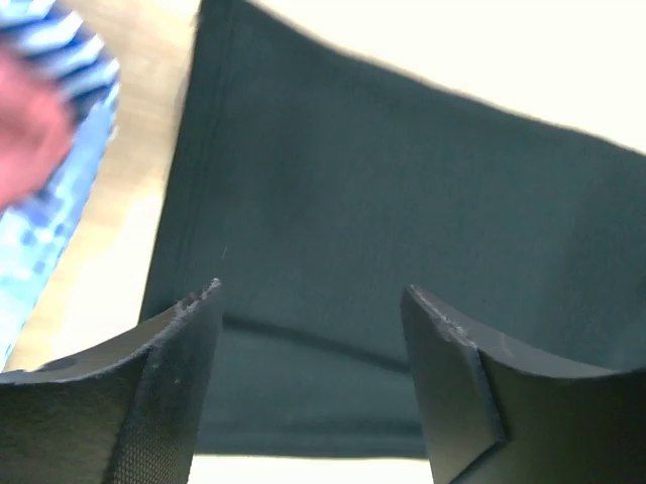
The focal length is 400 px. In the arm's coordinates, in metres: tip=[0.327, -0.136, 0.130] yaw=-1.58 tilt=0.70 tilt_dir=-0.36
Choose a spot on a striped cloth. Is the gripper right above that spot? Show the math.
Striped cloth: at (50, 35)
Where the gripper would land: (266, 233)
Offset right in the picture ≈ -0.085 m
Offset up in the picture ≈ 0.091 m
Picture right, in the arm's axes = (cos(yaw), sin(yaw)) = (cos(-1.58), sin(-1.58)) = (-0.009, -1.000)
Picture up, in the arm's axes = (-sin(yaw), cos(yaw)) = (1.000, -0.009)
Move = offset right * picture right + offset up * picture up = -0.085 * (-0.009, -1.000) + 0.091 * (1.000, -0.009) = (0.092, 0.084) m
Target = tip + move = (0.327, -0.136) + (0.092, 0.084) = (0.419, -0.052) m
Distance to move = sqrt(0.092^2 + 0.084^2) = 0.125 m
Lined up (within 0.02 m)? 0.125 >= 0.02, so no
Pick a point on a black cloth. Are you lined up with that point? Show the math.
Black cloth: at (335, 182)
Where the gripper would land: (266, 233)
Offset right in the picture ≈ 0.047 m
Offset up in the picture ≈ 0.032 m
Picture right, in the arm's axes = (cos(yaw), sin(yaw)) = (cos(-1.58), sin(-1.58)) = (-0.009, -1.000)
Picture up, in the arm's axes = (-sin(yaw), cos(yaw)) = (1.000, -0.009)
Move = offset right * picture right + offset up * picture up = 0.047 * (-0.009, -1.000) + 0.032 * (1.000, -0.009) = (0.032, -0.047) m
Target = tip + move = (0.327, -0.136) + (0.032, -0.047) = (0.359, -0.183) m
Distance to move = sqrt(0.032^2 + (-0.047)^2) = 0.057 m
Lined up (within 0.02 m)? 0.057 >= 0.02, so no
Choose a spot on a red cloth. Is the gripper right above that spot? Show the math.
Red cloth: at (36, 133)
Where the gripper would land: (266, 233)
Offset right in the picture ≈ -0.091 m
Offset up in the picture ≈ 0.058 m
Picture right, in the arm's axes = (cos(yaw), sin(yaw)) = (cos(-1.58), sin(-1.58)) = (-0.009, -1.000)
Picture up, in the arm's axes = (-sin(yaw), cos(yaw)) = (1.000, -0.009)
Move = offset right * picture right + offset up * picture up = -0.091 * (-0.009, -1.000) + 0.058 * (1.000, -0.009) = (0.059, 0.090) m
Target = tip + move = (0.327, -0.136) + (0.059, 0.090) = (0.386, -0.046) m
Distance to move = sqrt(0.059^2 + 0.090^2) = 0.108 m
Lined up (within 0.02 m)? 0.108 >= 0.02, so no
